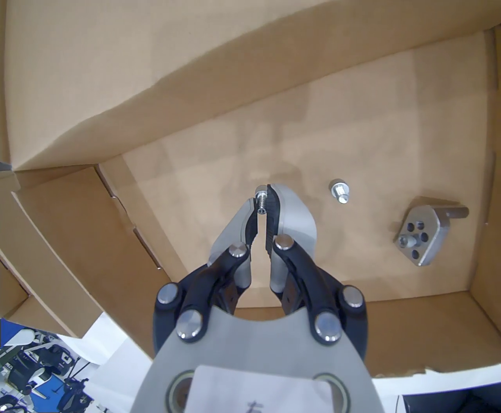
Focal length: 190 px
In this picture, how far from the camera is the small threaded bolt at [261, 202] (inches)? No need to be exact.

Approximately 5 inches

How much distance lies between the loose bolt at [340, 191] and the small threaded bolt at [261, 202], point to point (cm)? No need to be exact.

Approximately 6 centimeters

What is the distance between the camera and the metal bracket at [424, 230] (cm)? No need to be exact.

Approximately 13 centimeters

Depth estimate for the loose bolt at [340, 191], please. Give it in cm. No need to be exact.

Approximately 14 centimeters

